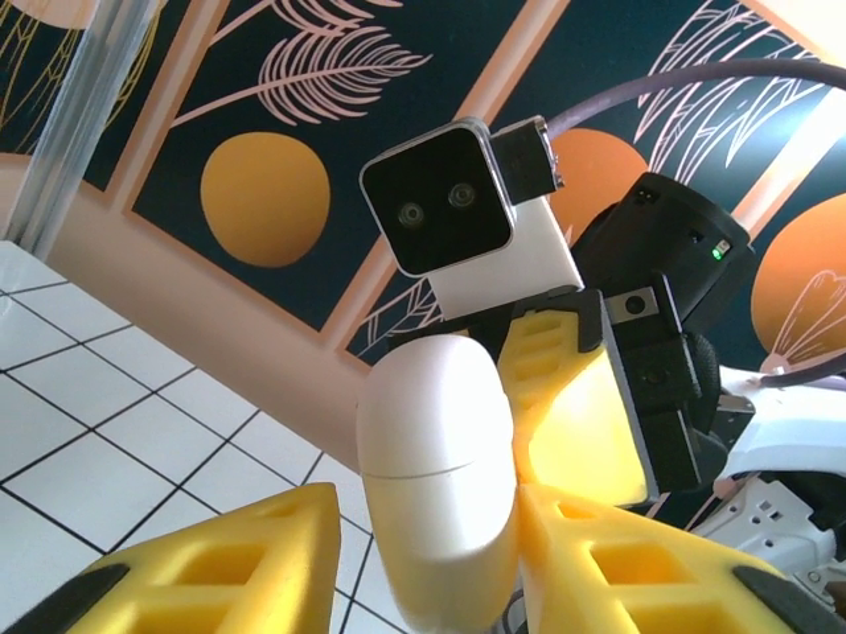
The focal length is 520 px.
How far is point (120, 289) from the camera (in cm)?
73.5
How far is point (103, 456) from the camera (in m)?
0.481
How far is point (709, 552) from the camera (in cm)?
6.7
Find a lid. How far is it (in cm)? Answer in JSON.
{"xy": [432, 403], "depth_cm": 7.5}
